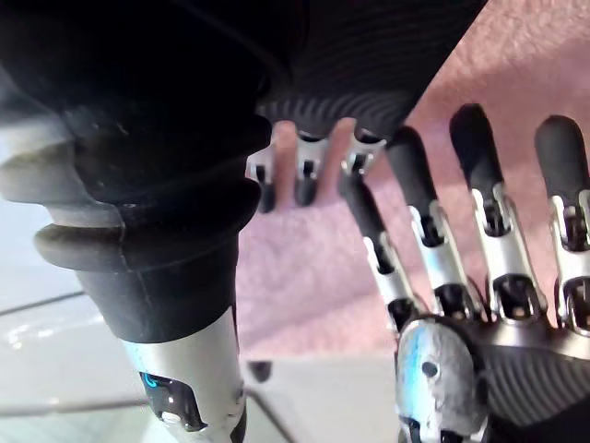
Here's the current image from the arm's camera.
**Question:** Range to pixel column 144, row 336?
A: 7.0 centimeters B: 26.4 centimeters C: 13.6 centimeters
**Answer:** A

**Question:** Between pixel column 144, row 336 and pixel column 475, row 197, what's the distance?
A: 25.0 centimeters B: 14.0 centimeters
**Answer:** B

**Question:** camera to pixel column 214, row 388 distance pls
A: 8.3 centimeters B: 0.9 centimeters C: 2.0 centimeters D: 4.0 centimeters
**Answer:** A

